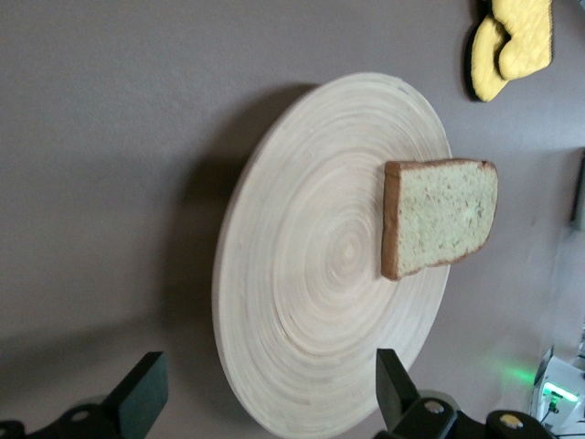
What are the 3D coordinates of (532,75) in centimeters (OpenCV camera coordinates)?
(39.7, -24.8, 58.8)

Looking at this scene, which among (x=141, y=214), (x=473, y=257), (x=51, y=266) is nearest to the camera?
(x=51, y=266)

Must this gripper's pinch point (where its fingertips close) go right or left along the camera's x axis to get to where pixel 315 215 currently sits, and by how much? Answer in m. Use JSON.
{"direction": "right", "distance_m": 0.027}

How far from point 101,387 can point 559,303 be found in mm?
1256

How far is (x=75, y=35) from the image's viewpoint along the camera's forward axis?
0.570 feet

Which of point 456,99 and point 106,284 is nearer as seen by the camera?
point 106,284

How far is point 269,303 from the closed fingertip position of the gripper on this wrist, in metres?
0.094

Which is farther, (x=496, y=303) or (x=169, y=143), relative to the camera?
(x=496, y=303)

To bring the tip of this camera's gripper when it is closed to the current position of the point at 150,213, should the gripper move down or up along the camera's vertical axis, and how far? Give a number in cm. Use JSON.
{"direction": "up", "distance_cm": 6.8}

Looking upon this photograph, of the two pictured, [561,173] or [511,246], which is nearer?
[511,246]

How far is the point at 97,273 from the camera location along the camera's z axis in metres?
0.198

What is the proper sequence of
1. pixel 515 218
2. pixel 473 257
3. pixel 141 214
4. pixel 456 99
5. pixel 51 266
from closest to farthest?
1. pixel 51 266
2. pixel 141 214
3. pixel 456 99
4. pixel 473 257
5. pixel 515 218

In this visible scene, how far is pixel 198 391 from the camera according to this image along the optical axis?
0.258 meters

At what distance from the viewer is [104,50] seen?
0.599 ft

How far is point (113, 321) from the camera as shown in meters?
0.208

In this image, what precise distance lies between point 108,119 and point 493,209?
1.243 feet

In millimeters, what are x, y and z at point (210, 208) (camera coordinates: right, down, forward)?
(-58, -10, 241)

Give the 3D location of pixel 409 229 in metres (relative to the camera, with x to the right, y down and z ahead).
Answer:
(0.109, 0.005, 0.340)

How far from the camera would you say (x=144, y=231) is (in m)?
0.212

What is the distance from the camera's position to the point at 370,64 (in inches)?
12.78

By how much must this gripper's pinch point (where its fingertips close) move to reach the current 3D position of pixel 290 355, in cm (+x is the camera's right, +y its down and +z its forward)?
(0.6, 4.2, 11.6)

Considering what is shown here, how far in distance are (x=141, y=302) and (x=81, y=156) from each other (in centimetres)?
9.2

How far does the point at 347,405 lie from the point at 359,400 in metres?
0.017

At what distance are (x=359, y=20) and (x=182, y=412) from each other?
13.47 inches

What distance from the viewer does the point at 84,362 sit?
0.201 metres

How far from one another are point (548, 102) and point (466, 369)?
51.9 cm

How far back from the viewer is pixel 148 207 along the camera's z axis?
211 millimetres
